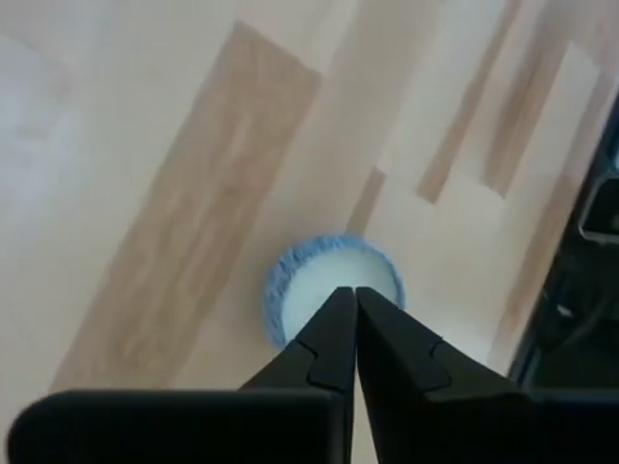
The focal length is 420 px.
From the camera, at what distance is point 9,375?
0.574 ft

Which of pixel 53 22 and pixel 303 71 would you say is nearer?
pixel 53 22

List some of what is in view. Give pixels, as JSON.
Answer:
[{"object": "small blue-rimmed candle cup", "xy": [332, 280]}]

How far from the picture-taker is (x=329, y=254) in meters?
0.186

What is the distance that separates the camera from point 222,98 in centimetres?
19.7

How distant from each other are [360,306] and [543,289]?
0.770 feet

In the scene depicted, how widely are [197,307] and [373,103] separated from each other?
0.139 m

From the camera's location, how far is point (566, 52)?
27.2cm

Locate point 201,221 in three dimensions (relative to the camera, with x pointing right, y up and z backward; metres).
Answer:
(-0.051, 0.005, -0.198)

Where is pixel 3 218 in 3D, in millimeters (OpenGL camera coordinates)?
(-124, 6, -171)

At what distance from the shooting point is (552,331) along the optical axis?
0.879 feet

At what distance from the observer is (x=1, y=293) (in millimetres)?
172

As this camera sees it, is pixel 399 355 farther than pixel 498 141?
No

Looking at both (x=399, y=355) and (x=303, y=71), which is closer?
(x=399, y=355)

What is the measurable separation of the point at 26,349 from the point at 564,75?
0.341 meters

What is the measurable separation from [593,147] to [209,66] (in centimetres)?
26.2

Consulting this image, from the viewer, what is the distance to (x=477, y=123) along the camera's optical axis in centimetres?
25.0

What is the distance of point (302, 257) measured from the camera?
0.603 ft
